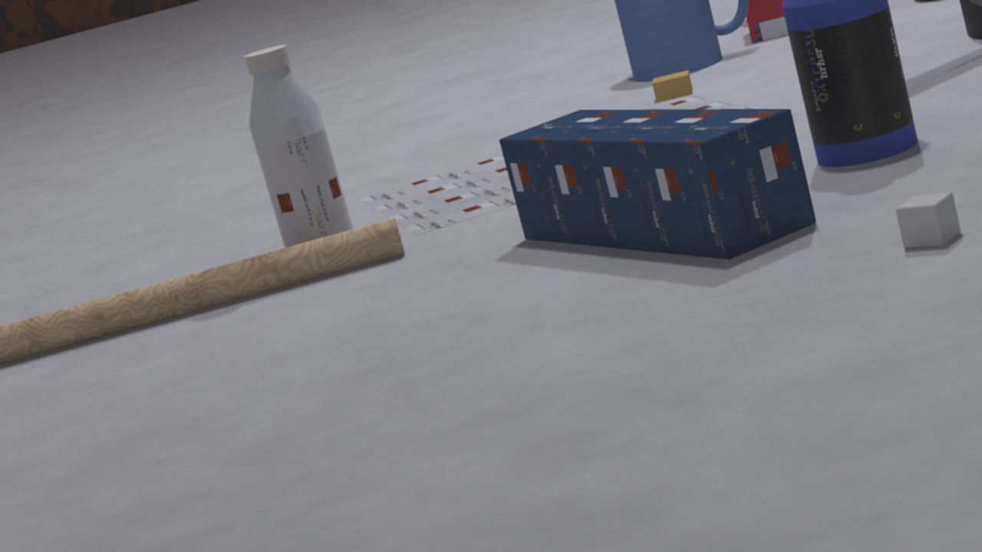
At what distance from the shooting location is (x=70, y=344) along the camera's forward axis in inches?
54.17

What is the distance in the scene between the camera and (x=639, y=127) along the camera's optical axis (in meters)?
1.221

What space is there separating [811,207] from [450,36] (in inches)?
58.99

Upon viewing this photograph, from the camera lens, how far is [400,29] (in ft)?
9.437

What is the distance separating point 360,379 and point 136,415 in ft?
0.465

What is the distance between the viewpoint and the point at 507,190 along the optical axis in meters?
1.508

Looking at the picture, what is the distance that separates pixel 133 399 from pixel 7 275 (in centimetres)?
57.6

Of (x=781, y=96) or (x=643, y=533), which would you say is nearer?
(x=643, y=533)

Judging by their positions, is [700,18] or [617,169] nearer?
[617,169]

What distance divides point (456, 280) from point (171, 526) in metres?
0.372

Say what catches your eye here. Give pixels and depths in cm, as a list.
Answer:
- bottle (294, 152): 139.5 cm
- box (661, 179): 117.1 cm

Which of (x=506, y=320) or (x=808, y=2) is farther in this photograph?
(x=808, y=2)

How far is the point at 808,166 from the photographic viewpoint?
4.335ft

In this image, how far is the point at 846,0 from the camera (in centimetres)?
126.3

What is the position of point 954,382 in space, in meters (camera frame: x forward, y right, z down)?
(0.847, 0.194, 0.045)

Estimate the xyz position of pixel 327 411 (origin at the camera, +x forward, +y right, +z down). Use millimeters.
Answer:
(1054, -85, 71)

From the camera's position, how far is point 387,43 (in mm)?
2742

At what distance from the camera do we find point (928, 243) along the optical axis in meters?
1.058
